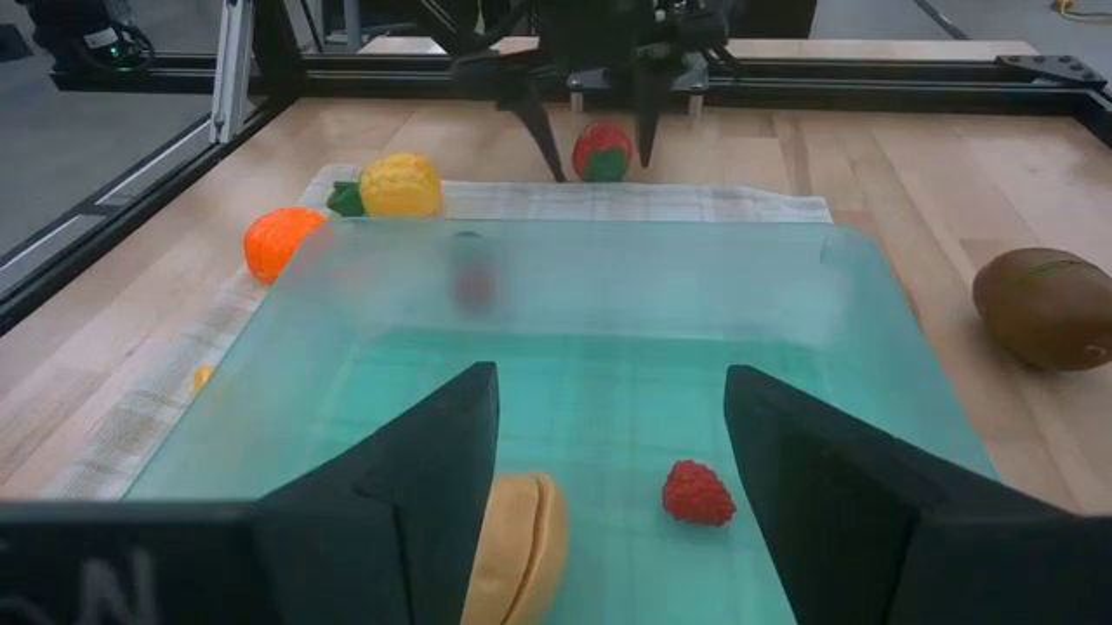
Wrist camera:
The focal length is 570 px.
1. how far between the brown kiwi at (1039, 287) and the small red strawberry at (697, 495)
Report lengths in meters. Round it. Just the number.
0.20
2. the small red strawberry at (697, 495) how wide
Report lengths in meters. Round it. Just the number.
0.03
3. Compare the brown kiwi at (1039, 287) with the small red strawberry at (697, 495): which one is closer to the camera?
small red strawberry
